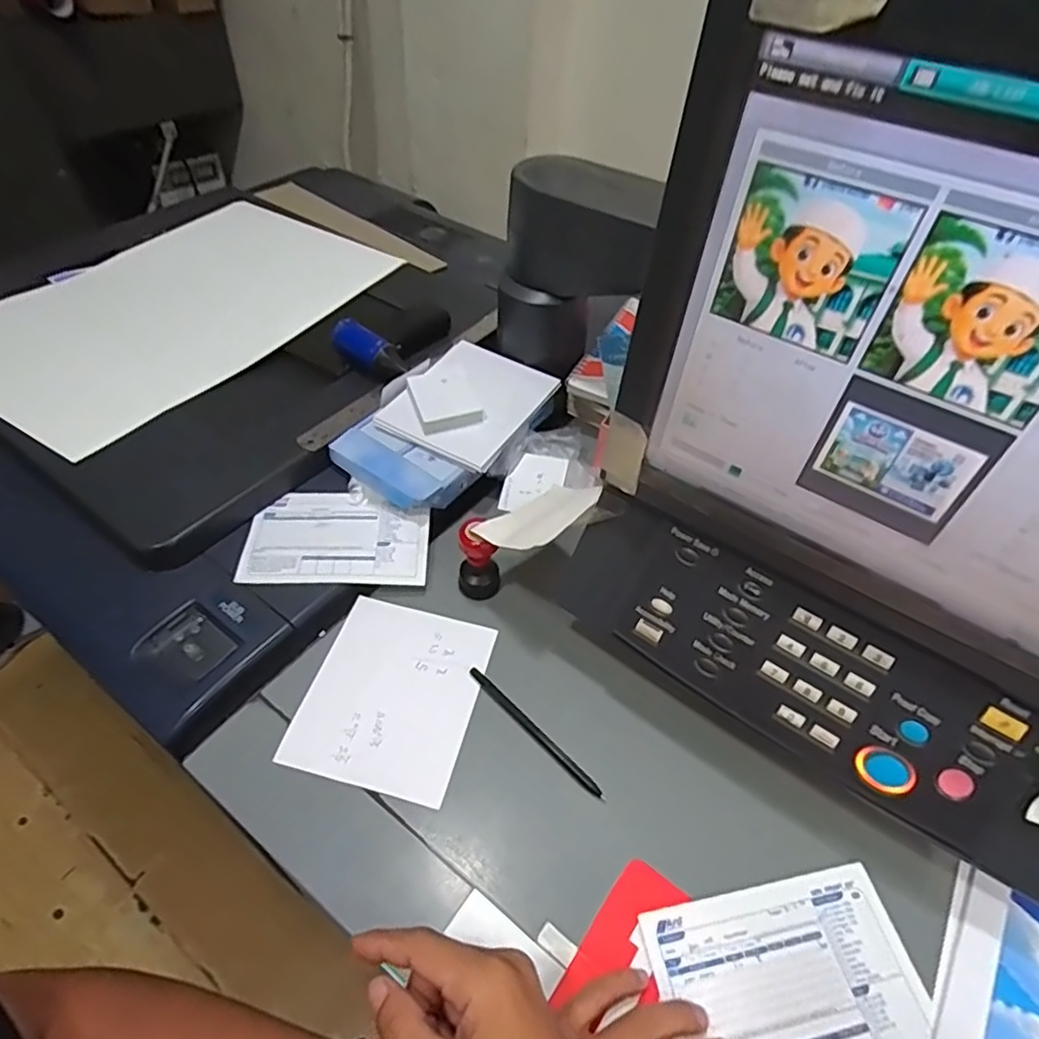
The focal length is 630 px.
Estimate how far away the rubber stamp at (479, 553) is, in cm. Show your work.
Edges: (479, 516), (479, 601)
Physical span parallel to the image plane ≈ 7.3 cm
Span in the image = 601 - 516 = 85 px
Distance from the camera = focal length × physical span / span in the image = 630 × 7.3 / 85 = 54.1 cm
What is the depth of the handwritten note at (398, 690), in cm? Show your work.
Edges: (415, 609), (356, 786)
Physical span parallel to the image plane ≈ 14.8 cm
Span in the image = √((415 - 356)² + (786 - 609)²) = 187 px
Distance from the camera = focal length × physical span / span in the image = 630 × 14.8 / 187 = 49.9 cm
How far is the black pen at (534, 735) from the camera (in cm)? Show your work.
Edges: (470, 670), (602, 799)
Physical span parallel to the image plane ≈ 14.0 cm
Span in the image = √((602 - 470)² + (799 - 670)²) = 185 px
Distance from the camera = focal length × physical span / span in the image = 630 × 14.0 / 185 = 47.7 cm
